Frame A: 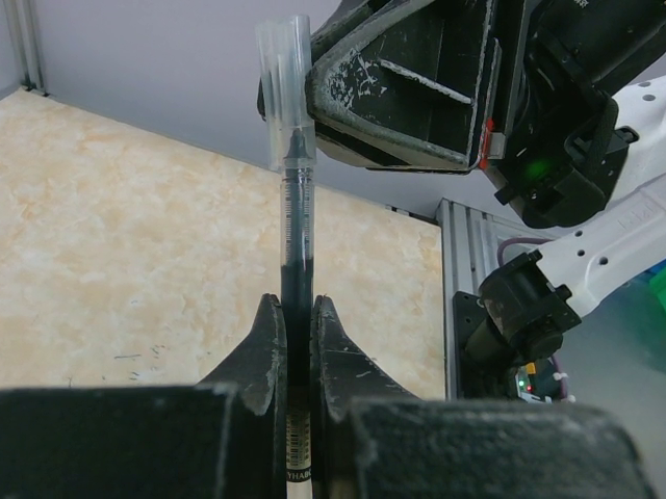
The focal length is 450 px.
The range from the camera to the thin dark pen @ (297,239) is 12.7 centimeters.
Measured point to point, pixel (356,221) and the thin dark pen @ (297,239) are 55.4 centimeters apart.
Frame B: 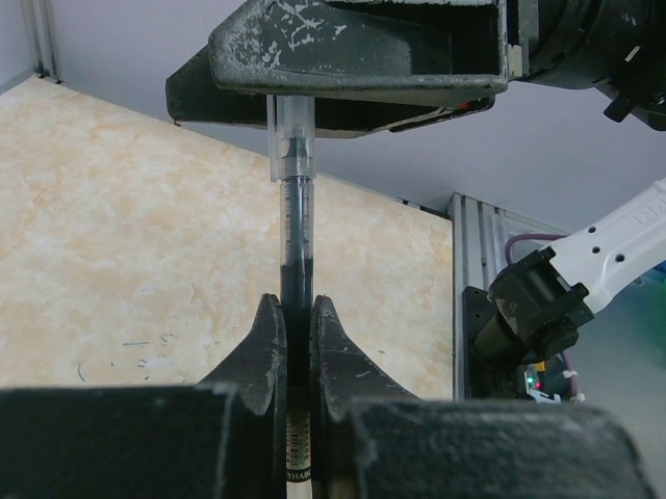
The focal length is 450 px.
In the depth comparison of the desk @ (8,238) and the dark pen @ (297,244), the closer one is the dark pen.
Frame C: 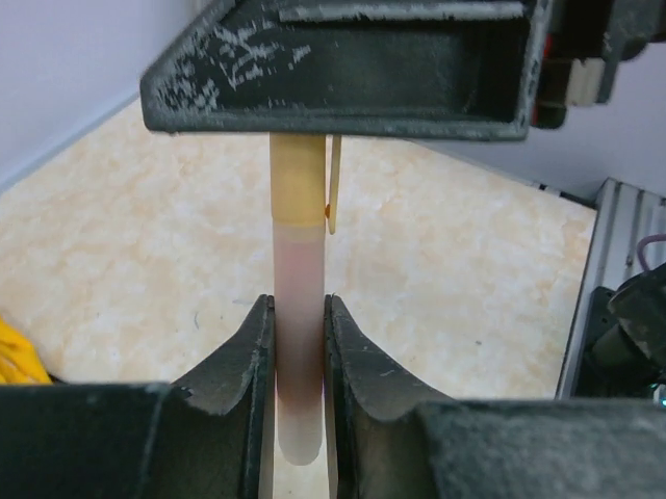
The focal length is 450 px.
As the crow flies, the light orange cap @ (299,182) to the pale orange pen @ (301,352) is 4.8 centimeters.
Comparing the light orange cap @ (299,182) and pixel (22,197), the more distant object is pixel (22,197).
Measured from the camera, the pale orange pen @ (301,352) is 12.6 centimeters away.
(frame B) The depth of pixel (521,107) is 65.9 centimeters.
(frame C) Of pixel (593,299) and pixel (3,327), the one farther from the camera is pixel (593,299).
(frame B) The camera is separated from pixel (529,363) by 49.9 centimeters.
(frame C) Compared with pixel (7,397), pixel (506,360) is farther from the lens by 45.7 centimeters.
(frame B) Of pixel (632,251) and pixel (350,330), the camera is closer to pixel (632,251).
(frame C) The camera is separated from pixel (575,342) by 50.5 centimeters.
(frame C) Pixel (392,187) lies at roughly 63.8 centimeters from the camera.
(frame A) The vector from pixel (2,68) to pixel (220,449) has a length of 87.4 centimeters.
